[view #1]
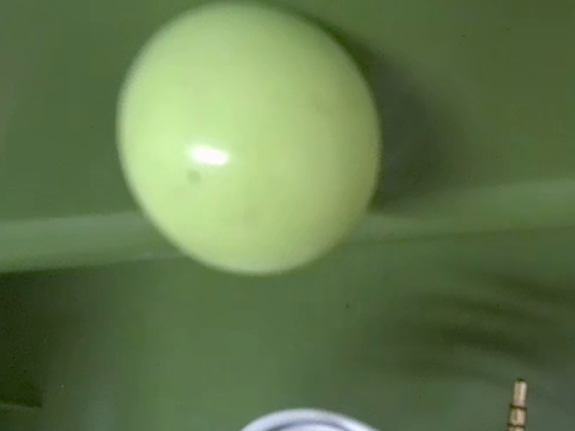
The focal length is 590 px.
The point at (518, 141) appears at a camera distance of 2.8 inches.
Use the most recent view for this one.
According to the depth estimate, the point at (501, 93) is 2.6 inches from the camera.
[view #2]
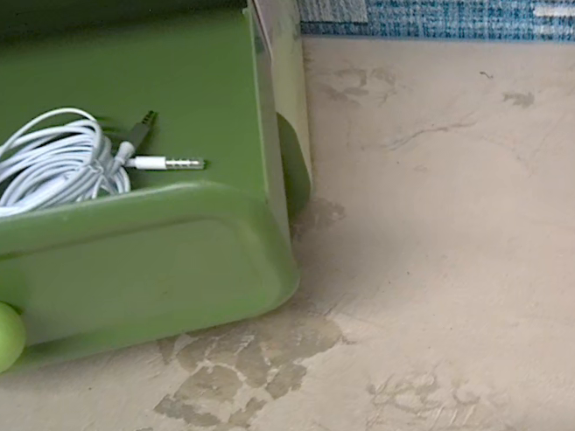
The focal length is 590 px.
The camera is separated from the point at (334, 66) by 19.0 inches.
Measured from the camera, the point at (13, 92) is 13.9 inches away.
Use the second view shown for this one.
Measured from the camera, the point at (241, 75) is 12.7 inches away.
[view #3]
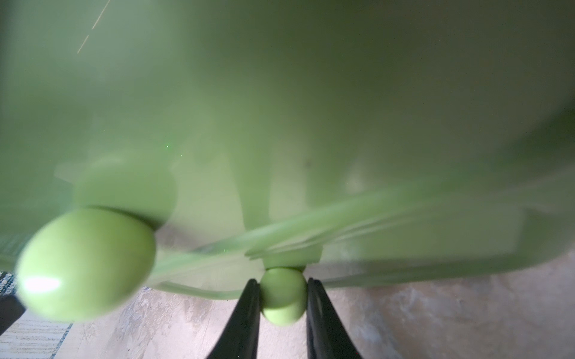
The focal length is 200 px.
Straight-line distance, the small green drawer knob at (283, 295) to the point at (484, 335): 3.3 inches.
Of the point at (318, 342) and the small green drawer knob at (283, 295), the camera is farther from the small green drawer knob at (283, 295).
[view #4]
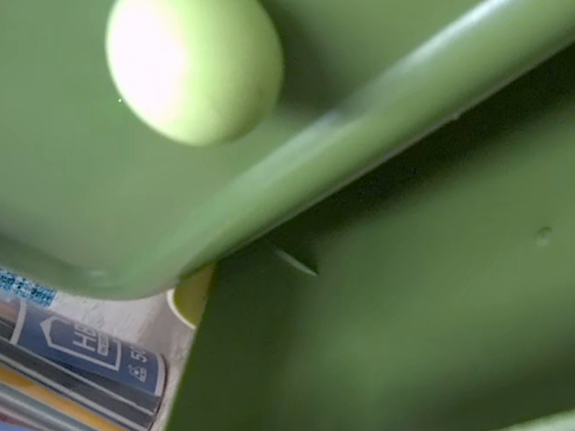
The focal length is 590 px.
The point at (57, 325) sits 12.9 inches from the camera.
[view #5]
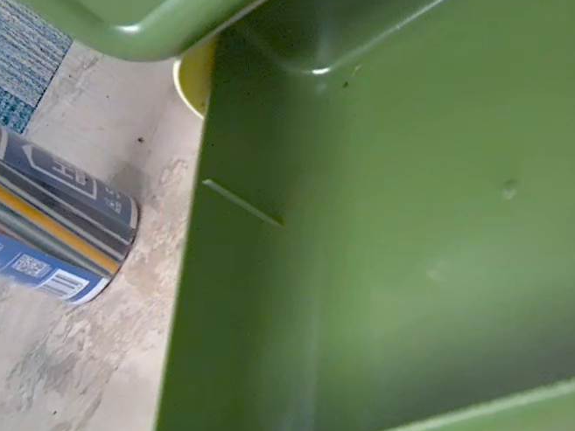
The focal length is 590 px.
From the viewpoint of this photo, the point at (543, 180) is 6.3 inches away.
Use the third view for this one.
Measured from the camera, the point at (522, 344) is 3.0 inches away.
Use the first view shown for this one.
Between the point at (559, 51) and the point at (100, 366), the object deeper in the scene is the point at (100, 366).
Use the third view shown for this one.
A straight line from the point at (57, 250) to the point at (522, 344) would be 6.1 inches long.
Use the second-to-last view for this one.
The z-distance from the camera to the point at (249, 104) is 3.8 inches.
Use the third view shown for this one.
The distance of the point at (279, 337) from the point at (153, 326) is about 7.3 inches.
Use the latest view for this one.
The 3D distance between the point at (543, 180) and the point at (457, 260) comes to 1.4 inches.
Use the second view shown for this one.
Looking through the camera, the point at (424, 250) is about 13.1 inches away.
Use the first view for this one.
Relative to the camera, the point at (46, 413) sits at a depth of 7.0 inches.
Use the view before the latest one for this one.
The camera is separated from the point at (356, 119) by 4.4 inches.
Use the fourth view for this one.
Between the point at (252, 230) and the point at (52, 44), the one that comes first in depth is the point at (52, 44).
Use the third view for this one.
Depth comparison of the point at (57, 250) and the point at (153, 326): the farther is the point at (153, 326).
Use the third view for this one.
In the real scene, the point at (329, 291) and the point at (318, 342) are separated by 2.6 inches, point to point.
